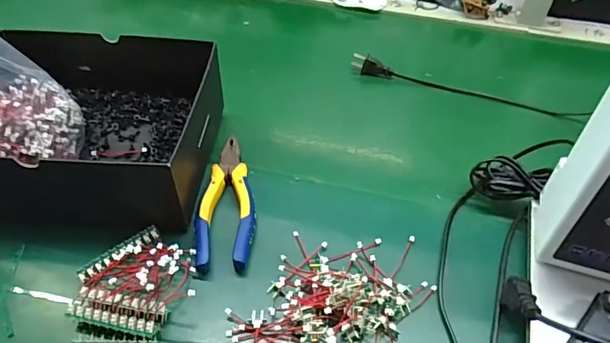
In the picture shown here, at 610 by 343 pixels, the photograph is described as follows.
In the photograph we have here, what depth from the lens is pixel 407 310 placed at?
379 millimetres

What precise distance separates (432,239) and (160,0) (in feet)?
2.17

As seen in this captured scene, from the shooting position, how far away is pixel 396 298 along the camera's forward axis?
1.247 ft

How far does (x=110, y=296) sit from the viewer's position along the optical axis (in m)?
0.37

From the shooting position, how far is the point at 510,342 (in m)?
0.36

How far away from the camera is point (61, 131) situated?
0.45 m

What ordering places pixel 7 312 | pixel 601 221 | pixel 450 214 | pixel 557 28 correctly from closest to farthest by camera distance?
pixel 601 221 < pixel 7 312 < pixel 450 214 < pixel 557 28

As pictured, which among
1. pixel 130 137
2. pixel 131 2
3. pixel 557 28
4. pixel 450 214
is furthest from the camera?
pixel 131 2

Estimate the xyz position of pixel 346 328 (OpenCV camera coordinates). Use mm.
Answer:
(33, 124, 358)

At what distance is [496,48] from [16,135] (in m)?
0.69

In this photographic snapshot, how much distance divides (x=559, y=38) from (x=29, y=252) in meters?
0.76

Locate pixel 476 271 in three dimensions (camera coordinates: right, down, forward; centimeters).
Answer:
(15.1, 8.8, 40.2)

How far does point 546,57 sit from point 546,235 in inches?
17.46

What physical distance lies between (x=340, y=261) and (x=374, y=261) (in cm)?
3.1

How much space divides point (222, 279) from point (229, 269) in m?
0.01

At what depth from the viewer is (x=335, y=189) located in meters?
0.47

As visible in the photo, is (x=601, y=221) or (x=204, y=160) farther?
(x=204, y=160)

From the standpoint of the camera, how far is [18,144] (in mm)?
417

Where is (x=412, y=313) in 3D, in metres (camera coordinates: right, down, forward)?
(0.089, 0.118, 0.380)

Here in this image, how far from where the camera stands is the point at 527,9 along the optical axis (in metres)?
0.69

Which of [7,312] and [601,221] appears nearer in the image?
[601,221]

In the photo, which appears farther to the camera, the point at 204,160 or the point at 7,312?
the point at 204,160

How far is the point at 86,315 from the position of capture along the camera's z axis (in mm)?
358
